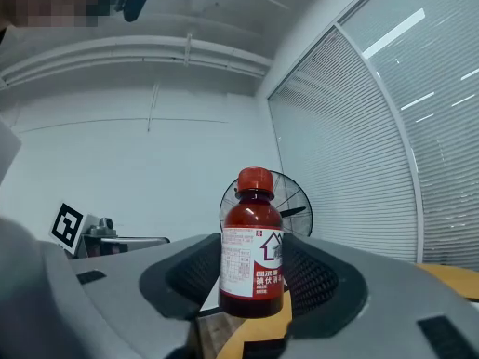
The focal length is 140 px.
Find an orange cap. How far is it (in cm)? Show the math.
Position in the image: (251, 179)
Edges: (238, 178), (271, 181)
Size in pixels = sqrt((271 - 238)^2 + (181 - 178)^2) = 33 px
True size ≈ 2.8 cm
Depth = focal length * true size / size in pixels = 140 * 2.8 / 33 = 11.9 cm
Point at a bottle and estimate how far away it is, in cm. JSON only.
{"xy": [251, 278], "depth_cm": 8.7}
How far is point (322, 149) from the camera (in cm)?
101.5
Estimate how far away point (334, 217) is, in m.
0.919
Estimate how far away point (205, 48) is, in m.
1.163
